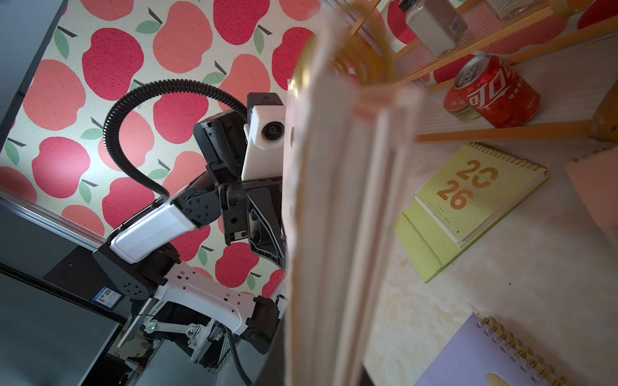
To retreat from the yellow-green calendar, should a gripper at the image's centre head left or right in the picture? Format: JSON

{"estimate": "left"}

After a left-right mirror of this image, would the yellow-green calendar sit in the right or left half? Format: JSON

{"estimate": "left"}

